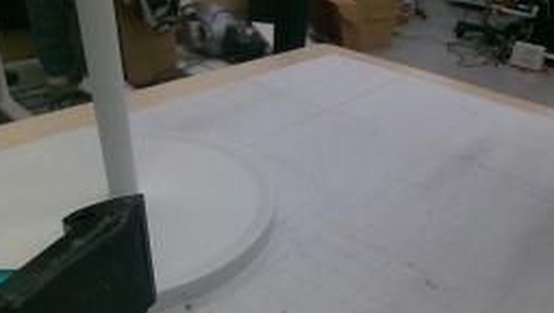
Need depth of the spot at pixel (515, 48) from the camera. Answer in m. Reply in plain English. Close to 2.88 meters.
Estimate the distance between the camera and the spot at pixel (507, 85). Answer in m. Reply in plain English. 2.56 meters, roughly.
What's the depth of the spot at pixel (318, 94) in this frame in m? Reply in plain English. About 0.57 meters.
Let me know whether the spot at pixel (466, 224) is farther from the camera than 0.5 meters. No.
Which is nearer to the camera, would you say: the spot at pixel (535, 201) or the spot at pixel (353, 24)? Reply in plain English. The spot at pixel (535, 201) is nearer.
